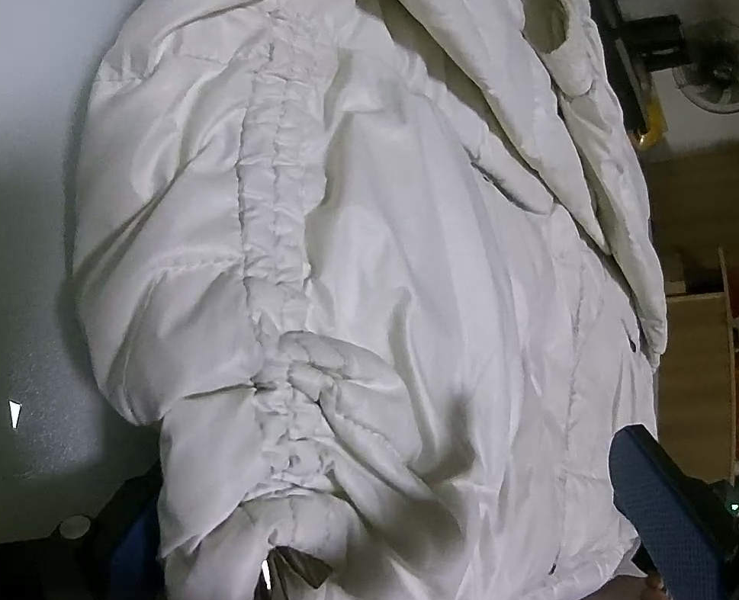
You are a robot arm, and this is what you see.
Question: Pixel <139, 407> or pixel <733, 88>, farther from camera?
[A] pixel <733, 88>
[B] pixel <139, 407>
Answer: [A]

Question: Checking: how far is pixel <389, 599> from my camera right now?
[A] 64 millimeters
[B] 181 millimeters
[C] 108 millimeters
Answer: [C]

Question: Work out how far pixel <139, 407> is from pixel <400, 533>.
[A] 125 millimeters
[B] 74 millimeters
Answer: [B]

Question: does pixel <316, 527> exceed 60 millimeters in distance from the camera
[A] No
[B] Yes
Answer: [B]

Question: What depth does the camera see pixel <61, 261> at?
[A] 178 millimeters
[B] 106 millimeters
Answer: [B]

